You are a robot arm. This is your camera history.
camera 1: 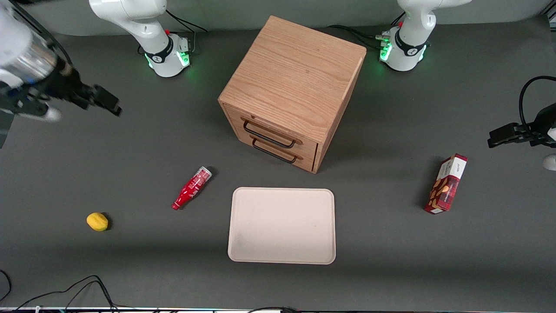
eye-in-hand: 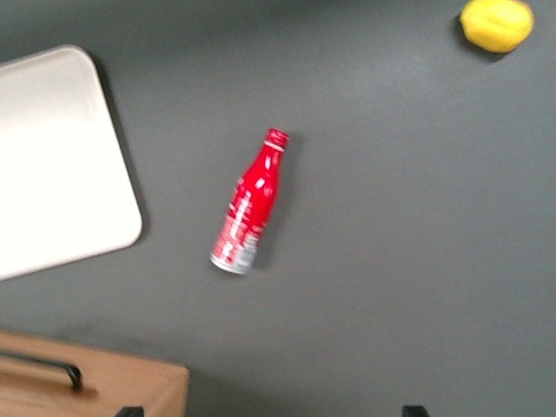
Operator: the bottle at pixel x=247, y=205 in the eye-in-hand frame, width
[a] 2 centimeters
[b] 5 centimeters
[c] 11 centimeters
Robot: [b]
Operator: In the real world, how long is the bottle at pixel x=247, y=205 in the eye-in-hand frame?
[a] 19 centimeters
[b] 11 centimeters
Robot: [a]
